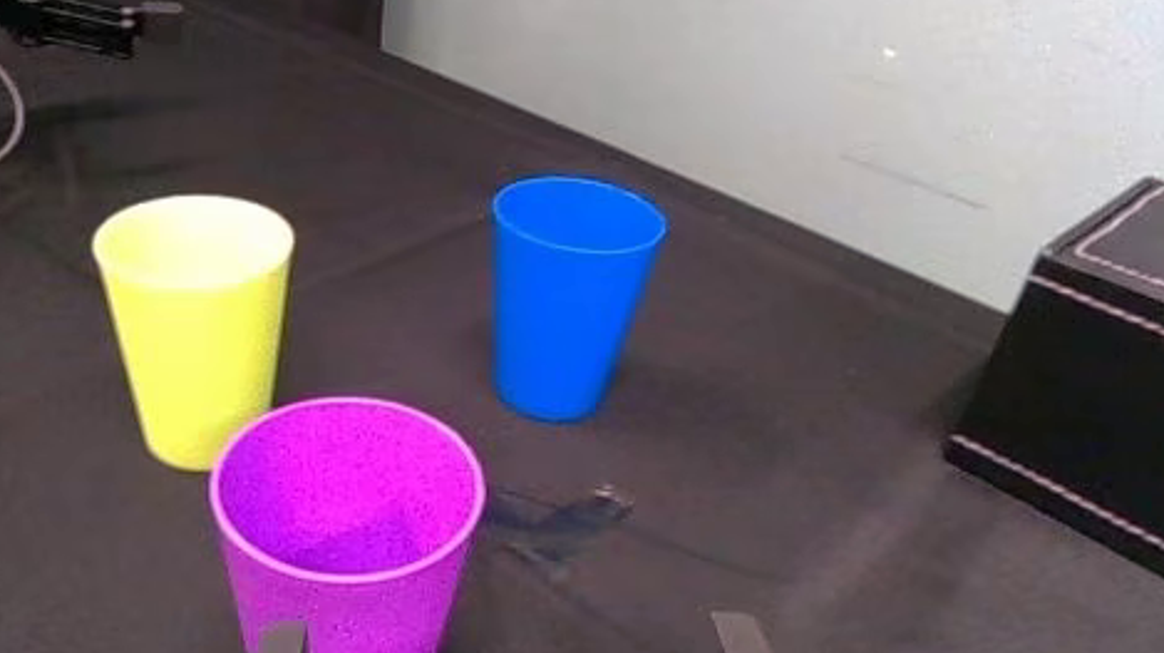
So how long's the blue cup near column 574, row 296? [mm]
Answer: Somewhere around 96mm.
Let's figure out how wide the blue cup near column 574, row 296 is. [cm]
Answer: Roughly 5.4cm.
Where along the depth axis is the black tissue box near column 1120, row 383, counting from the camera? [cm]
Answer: Its depth is about 33.3cm.
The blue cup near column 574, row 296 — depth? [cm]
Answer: Maybe 34.9cm.
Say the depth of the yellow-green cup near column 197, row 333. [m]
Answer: Looks like 0.305m.
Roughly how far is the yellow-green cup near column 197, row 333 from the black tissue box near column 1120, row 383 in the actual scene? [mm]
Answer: Around 311mm, point to point.
